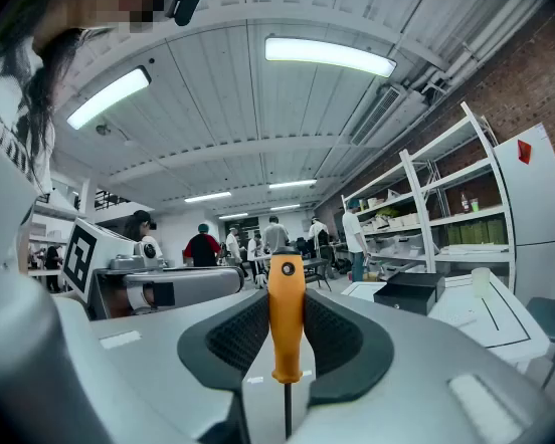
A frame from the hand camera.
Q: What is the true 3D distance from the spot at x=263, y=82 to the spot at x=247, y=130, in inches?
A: ~33.4in
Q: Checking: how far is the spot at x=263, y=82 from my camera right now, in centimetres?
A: ~133.9cm
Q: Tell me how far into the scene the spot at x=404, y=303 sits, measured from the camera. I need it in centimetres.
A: ~43.1cm
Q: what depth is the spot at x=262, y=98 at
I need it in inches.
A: ~61.9in
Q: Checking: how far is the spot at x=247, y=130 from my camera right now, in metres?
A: ~2.119m
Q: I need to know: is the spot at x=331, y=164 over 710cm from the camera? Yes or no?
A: no
